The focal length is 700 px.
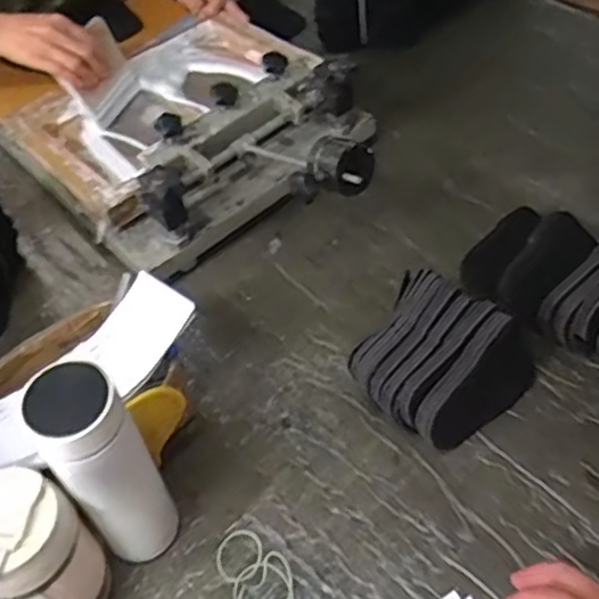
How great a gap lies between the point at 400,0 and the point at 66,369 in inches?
29.55

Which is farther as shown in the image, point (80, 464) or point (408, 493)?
point (408, 493)

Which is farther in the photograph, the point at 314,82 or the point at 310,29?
the point at 310,29

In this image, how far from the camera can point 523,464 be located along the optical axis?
2.125 ft

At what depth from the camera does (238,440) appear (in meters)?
0.689

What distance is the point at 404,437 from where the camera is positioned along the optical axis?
2.193 ft

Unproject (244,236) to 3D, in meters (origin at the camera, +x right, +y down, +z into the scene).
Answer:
(-0.067, -0.077, 0.847)

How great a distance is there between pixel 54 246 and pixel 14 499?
426 mm

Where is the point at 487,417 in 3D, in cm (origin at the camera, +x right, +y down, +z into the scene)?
(17.9, 11.2, 67.2)

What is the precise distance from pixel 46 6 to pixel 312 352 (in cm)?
69.6

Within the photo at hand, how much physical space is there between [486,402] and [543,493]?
94 millimetres

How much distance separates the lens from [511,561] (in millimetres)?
596

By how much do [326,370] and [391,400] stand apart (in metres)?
0.102

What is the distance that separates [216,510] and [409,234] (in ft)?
1.278

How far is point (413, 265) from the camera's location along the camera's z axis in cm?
79.3

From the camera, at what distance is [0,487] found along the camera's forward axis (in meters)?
0.509

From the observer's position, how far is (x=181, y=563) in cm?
61.9

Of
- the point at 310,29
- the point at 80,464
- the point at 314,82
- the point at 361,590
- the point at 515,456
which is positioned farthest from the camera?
the point at 310,29

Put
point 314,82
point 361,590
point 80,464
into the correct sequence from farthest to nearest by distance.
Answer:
point 314,82
point 361,590
point 80,464

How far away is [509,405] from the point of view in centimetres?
68.1

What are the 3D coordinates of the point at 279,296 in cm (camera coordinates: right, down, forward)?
(-2.3, -0.3, 79.4)

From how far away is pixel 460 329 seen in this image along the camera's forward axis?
2.134 feet

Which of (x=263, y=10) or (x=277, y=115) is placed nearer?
(x=277, y=115)
